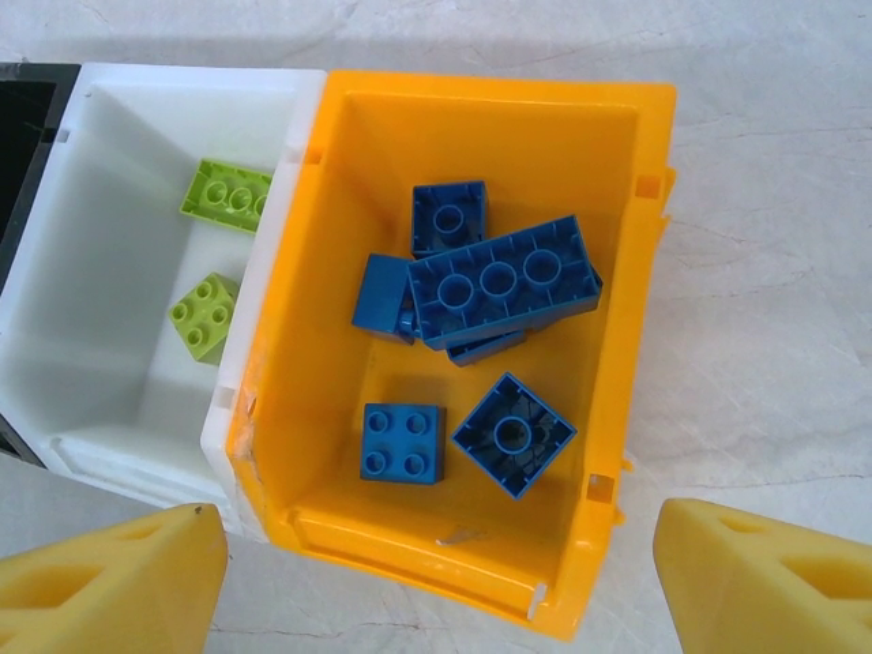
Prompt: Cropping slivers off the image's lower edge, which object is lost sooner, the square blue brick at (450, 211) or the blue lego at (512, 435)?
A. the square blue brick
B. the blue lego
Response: B

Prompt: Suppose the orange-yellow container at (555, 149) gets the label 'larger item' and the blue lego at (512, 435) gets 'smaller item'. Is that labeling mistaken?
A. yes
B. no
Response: B

